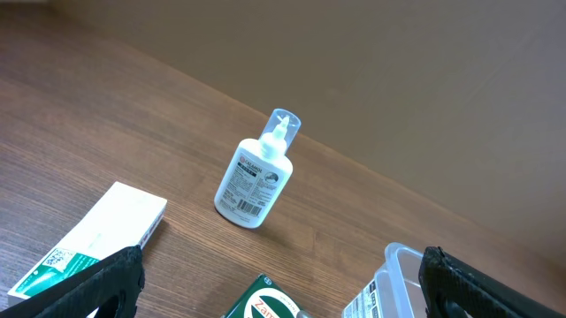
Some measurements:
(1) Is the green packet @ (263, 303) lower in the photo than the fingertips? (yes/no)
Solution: Yes
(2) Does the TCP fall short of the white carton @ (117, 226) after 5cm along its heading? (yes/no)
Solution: Yes
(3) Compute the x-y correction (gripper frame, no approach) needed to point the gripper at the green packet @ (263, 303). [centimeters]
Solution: 1.6cm left and 14.0cm down
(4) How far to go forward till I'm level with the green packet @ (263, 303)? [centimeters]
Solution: 9.0cm
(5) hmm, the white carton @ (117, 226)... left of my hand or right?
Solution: Left
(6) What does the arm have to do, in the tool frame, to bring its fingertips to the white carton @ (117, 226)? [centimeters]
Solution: 13.6cm left, 8.0cm down and 11.5cm forward
